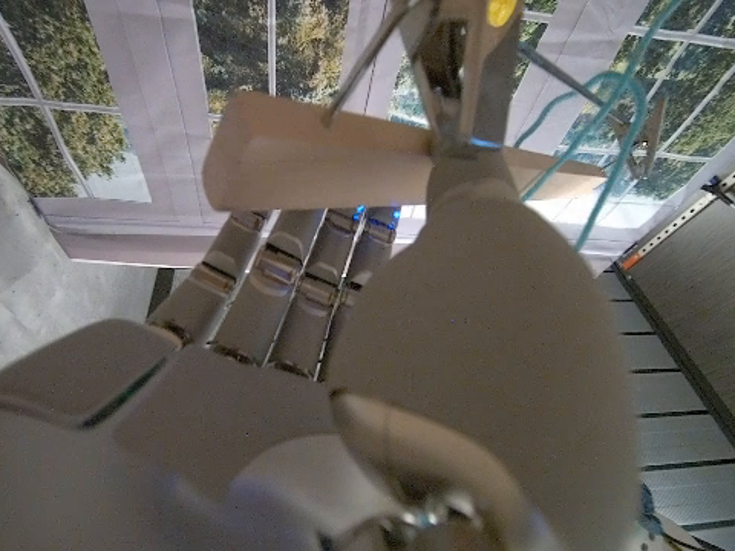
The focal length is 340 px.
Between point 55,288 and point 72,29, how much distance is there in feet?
1.93

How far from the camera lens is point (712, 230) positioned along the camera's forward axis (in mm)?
2370

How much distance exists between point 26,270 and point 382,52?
2.764 feet

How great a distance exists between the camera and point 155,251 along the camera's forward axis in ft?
2.46

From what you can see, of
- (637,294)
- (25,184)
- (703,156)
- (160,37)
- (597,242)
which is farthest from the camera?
(637,294)

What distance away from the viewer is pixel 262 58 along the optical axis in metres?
0.53

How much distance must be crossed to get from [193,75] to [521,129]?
62.3cm

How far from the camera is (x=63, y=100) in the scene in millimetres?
489

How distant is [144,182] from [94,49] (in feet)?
0.72

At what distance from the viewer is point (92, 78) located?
1.579 ft

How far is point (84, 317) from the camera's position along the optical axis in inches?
33.70

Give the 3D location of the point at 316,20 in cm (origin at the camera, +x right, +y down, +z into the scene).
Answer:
(-8.0, -35.4, 51.3)

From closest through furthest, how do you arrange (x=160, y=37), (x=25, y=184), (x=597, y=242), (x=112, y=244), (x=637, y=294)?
(x=160, y=37) → (x=25, y=184) → (x=112, y=244) → (x=597, y=242) → (x=637, y=294)

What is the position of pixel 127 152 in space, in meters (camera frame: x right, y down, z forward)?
(-0.444, -0.211, 0.574)

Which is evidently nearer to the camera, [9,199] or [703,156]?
[9,199]

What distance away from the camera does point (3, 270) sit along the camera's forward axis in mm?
591

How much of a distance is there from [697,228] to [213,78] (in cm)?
295.0

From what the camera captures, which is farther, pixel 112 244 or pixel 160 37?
pixel 112 244

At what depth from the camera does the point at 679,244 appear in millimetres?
2482

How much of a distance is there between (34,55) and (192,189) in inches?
11.27

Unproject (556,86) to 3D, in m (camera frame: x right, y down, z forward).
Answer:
(0.338, -0.320, 0.690)

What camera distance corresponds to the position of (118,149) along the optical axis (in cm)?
56.5

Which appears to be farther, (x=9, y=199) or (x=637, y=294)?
(x=637, y=294)
